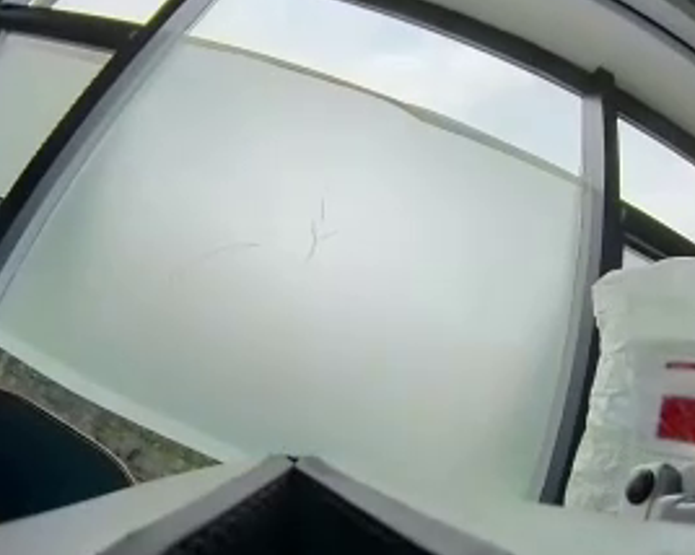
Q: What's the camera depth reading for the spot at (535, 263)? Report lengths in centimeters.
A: 114
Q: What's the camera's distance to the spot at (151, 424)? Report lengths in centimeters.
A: 85
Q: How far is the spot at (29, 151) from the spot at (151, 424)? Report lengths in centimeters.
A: 104
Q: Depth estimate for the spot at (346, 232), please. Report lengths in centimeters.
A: 107
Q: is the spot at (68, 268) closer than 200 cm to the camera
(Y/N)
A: Y
